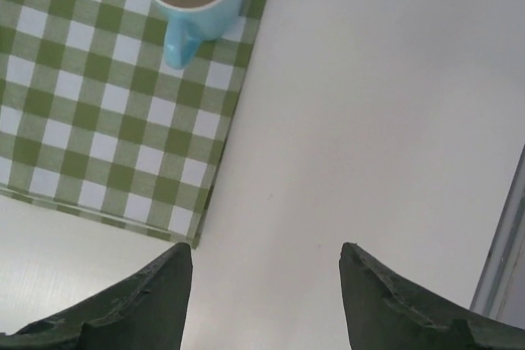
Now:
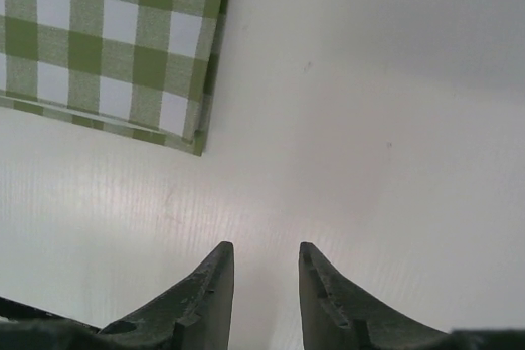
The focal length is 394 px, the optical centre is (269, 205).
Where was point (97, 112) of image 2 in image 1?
[122, 216]
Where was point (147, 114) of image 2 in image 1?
[160, 219]
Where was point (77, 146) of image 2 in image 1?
[102, 239]
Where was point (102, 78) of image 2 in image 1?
[130, 194]
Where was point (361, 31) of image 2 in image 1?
[302, 178]
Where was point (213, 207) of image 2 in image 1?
[200, 286]
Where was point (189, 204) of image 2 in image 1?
hidden
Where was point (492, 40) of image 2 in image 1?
[375, 189]
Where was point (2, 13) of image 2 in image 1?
[64, 147]
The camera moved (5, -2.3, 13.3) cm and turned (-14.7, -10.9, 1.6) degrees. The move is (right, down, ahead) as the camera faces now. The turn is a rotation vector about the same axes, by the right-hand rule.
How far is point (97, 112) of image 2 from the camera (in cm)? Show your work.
Same point in image 1: (122, 216)
Lens distortion: small
Without the rotation = (122, 216) rotated by (14.7, 10.9, -1.6) degrees = (199, 118)
Shift in x = 199 − 97 = 102 px
Pixels from centre = 199 − 269 = -70 px
Depth = (focal length × move right − pixels from centre × move ahead) ÷ shift = (394 × 5 − (-70) × 13.3) ÷ 102 = (1970 − (-931)) ÷ 102 = 2901 ÷ 102 = 28.4 cm
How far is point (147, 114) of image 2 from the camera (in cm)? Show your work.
Same point in image 1: (160, 219)
Lens distortion: small
Without the rotation = (160, 219) rotated by (14.7, 10.9, -1.6) degrees = (235, 119)
Shift in x = 235 − 147 = 88 px
Pixels from centre = 235 − 269 = -34 px
Depth = (focal length × move right − pixels from centre × move ahead) ÷ shift = (394 × 5 − (-34) × 13.3) ÷ 88 = (1970 − (-452.2)) ÷ 88 = 2422.2 ÷ 88 = 27.5 cm
